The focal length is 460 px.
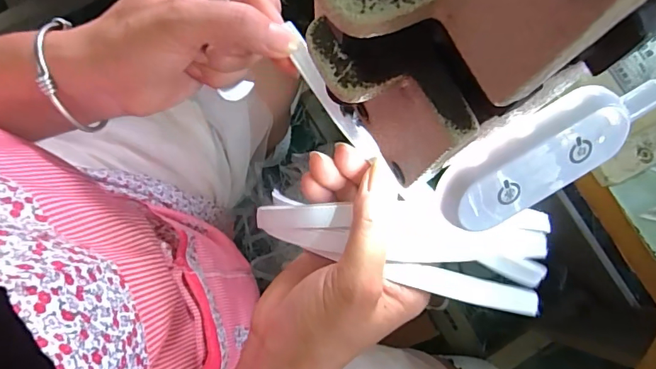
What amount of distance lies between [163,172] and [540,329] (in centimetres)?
88.1

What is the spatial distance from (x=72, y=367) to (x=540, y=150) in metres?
0.181

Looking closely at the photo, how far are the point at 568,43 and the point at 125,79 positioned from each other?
9.73 inches

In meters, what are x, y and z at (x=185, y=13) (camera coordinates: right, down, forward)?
(-0.072, -0.086, 0.230)

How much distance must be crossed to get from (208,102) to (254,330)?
353mm

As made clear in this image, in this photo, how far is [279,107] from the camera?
0.602 m

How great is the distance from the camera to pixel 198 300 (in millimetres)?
388

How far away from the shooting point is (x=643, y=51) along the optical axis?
0.340m

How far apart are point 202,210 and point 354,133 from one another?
0.342 meters

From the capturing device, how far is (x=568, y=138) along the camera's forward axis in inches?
6.69

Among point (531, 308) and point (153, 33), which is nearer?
point (153, 33)

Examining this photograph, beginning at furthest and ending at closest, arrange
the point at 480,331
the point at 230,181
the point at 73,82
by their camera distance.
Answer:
1. the point at 480,331
2. the point at 230,181
3. the point at 73,82

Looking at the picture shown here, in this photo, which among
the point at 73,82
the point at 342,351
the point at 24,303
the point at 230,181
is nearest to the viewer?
the point at 24,303

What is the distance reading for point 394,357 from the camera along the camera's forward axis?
52.4 centimetres

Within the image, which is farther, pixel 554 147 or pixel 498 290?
pixel 498 290

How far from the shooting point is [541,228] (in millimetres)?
293

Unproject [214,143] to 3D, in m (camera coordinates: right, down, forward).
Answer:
(-0.133, -0.048, 0.537)

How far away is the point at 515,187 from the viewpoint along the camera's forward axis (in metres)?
0.174

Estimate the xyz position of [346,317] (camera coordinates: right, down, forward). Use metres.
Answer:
(0.009, 0.064, 0.222)

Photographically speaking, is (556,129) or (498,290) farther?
(498,290)

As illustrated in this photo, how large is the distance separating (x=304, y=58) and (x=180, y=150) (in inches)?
12.31

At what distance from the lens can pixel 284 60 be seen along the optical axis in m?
0.252

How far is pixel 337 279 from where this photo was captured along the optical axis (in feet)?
0.733
